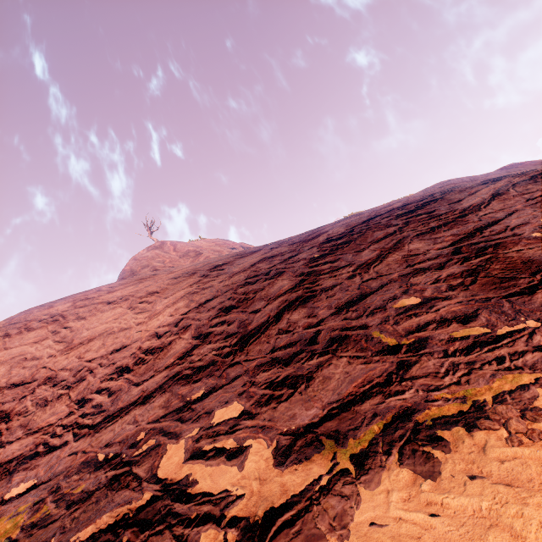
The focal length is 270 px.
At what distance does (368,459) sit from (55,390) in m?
8.34

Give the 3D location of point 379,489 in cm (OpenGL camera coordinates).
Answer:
(72, -144, -178)

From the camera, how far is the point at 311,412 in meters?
2.96

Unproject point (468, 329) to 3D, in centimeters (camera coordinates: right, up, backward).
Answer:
(220, -65, -302)

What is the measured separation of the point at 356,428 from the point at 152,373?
17.1 feet

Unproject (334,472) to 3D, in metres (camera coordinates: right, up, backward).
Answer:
(0.49, -1.55, -2.09)

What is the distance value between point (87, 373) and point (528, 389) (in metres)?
8.94

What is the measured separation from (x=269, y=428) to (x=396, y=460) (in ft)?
4.72

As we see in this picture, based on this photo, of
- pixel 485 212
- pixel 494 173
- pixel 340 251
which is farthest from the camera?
pixel 494 173

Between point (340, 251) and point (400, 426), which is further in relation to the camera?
point (340, 251)

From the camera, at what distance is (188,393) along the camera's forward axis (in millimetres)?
4734

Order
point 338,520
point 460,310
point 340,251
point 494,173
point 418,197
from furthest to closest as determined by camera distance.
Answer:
point 494,173 > point 418,197 > point 340,251 > point 460,310 > point 338,520

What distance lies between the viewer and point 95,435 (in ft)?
15.9

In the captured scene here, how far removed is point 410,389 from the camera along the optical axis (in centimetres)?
265

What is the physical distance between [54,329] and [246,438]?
11216mm

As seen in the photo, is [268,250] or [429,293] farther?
[268,250]

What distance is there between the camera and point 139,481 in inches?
122

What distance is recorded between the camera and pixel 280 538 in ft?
5.76

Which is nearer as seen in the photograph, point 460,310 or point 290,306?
point 460,310

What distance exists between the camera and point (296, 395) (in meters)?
3.39

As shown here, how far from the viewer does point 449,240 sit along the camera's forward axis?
5438 millimetres

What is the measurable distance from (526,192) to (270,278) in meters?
6.25

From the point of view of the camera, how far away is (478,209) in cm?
620
